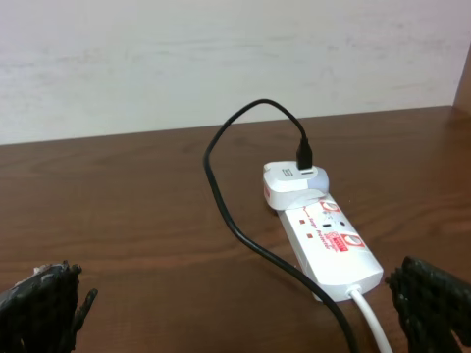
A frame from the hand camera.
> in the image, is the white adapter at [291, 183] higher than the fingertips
Yes.
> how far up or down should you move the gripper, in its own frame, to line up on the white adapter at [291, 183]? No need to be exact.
8 cm down.
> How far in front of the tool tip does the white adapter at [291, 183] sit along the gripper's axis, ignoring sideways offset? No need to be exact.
23 cm.
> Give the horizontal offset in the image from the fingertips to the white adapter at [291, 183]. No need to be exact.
7 cm to the right.
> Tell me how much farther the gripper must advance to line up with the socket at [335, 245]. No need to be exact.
17 cm.
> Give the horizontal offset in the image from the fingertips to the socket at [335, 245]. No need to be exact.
10 cm to the right.
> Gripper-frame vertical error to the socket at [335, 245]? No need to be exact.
11 cm down.
